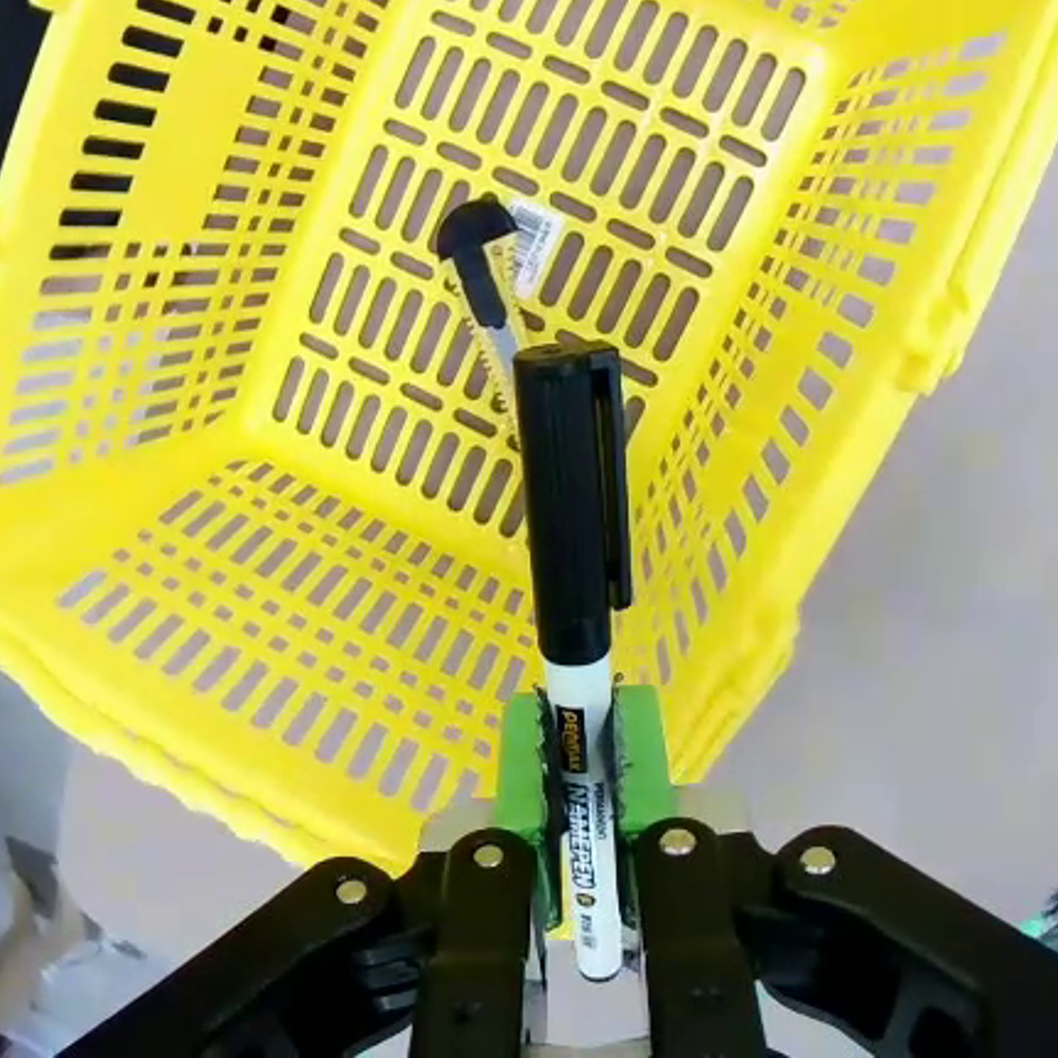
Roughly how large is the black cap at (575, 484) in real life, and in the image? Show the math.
Actual size ≈ 4.8 cm
Endpoints: (565, 348), (588, 661)
Size in pixels = sqrt((588 - 565)^2 + (661 - 348)^2) = 314 px
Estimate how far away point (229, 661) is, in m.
0.308
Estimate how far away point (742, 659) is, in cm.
21.7
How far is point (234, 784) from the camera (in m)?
0.263
